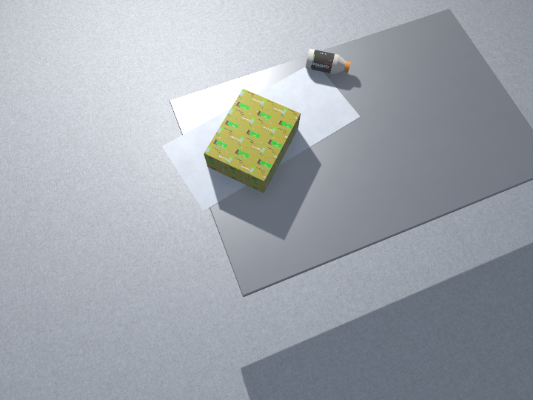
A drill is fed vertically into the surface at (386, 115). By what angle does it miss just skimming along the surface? 90 degrees
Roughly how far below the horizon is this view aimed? 70 degrees
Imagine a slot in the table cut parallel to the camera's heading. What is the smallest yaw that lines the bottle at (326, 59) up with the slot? 78 degrees
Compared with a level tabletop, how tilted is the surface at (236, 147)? 0 degrees
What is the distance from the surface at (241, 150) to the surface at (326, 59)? 381 mm
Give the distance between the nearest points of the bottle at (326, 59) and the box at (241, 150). 181 mm
